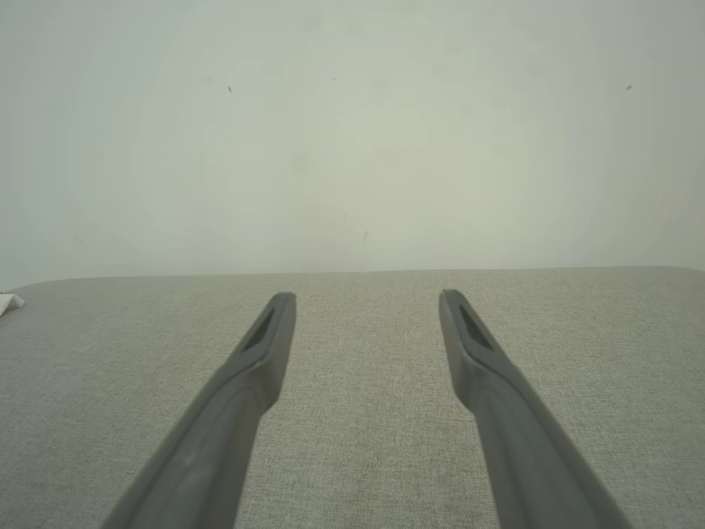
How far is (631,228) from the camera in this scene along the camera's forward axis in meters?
0.52

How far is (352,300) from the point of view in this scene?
0.40 metres

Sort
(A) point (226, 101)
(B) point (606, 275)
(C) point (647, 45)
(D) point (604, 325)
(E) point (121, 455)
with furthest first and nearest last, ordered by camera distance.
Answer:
(A) point (226, 101) → (C) point (647, 45) → (B) point (606, 275) → (D) point (604, 325) → (E) point (121, 455)

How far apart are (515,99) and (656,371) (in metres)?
0.41

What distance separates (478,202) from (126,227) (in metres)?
0.65

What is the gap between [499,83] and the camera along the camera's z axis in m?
0.50

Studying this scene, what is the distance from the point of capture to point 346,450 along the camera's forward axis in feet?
0.73

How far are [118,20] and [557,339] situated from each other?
755 mm

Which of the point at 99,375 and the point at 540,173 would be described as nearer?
the point at 99,375

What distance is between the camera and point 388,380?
27.0cm

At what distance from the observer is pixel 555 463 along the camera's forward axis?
5.6 cm

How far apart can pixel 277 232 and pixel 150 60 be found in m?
0.33

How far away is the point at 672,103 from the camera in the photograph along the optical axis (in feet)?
1.50

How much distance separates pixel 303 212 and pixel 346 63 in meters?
0.23

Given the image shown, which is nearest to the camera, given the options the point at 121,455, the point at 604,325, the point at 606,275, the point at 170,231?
the point at 121,455

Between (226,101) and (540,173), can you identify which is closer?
(540,173)

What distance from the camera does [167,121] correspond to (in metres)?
0.63

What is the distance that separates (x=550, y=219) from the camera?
546 millimetres

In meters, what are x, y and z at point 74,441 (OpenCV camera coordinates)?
(-0.201, 0.128, 0.258)

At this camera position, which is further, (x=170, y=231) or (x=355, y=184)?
(x=170, y=231)

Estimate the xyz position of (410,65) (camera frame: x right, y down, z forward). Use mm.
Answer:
(84, -281, 520)

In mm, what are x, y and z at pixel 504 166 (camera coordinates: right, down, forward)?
(230, -149, 536)

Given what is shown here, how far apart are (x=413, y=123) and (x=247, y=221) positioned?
0.33 meters
